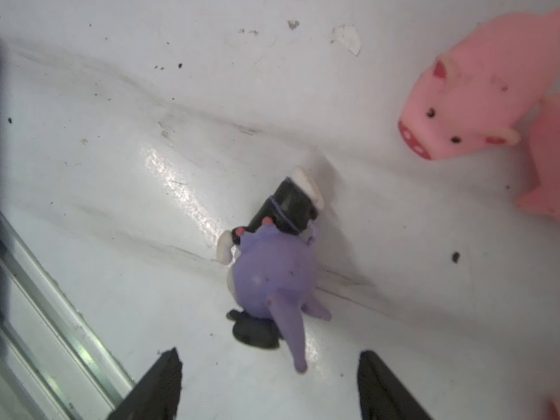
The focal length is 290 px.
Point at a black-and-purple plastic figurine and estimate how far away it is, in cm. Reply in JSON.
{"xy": [273, 275], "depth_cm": 9.4}
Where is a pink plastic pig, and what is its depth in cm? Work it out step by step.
Location: (484, 82)
Opposite edges: (444, 53), (533, 106)
Span in the image = √((533 - 444)² + (106 - 53)²) = 104 px
Real span ≈ 3.1 cm
Distance from the camera = focal length · real span / span in the image = 290 · 3.1 / 104 = 8.6 cm
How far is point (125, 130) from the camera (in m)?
0.137
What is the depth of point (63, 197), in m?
0.148
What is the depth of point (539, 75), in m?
0.088
